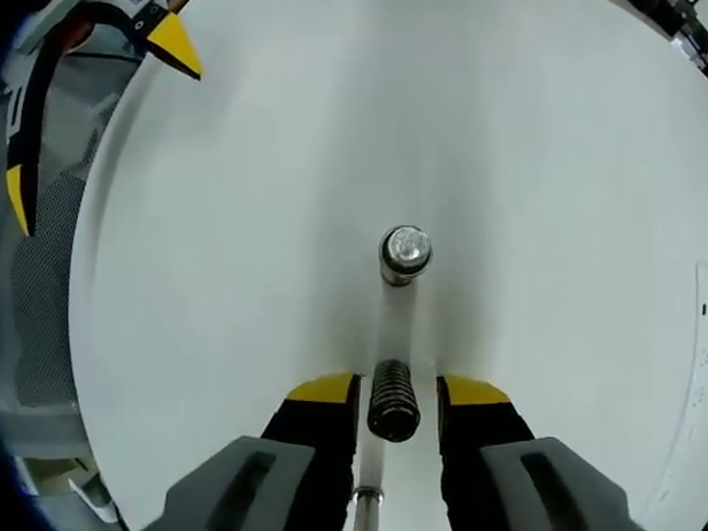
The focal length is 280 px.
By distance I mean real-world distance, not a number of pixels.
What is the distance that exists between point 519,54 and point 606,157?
0.102 meters

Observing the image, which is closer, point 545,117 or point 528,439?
point 528,439

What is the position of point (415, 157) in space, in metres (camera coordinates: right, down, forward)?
(0.031, -0.056, 0.138)

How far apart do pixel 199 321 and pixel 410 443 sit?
0.421 feet

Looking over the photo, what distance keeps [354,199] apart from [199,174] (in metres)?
0.101

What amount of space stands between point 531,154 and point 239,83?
0.198 m

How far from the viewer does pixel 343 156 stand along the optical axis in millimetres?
142

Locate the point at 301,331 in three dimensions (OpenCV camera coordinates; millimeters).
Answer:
(-26, 32, 133)

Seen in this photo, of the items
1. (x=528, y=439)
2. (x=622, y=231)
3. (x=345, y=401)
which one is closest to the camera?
(x=528, y=439)

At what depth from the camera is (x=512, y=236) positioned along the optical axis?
128 mm

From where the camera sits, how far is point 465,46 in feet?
0.478

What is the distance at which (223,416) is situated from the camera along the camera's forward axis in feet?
0.433

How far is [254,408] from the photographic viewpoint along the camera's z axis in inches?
5.16

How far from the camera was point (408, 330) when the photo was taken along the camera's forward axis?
0.128 meters

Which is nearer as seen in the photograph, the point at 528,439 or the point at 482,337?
the point at 528,439

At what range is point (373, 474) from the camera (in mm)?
120

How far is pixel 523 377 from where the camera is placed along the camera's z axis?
0.118m

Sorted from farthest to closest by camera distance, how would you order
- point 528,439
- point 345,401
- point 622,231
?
1. point 622,231
2. point 345,401
3. point 528,439

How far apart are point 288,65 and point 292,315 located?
162 mm

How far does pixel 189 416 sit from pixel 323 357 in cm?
10.0

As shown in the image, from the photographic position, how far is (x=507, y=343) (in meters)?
0.122

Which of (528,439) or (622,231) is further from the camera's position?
(622,231)

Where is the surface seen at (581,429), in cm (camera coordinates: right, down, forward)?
(13.1, 10.3, 10.8)
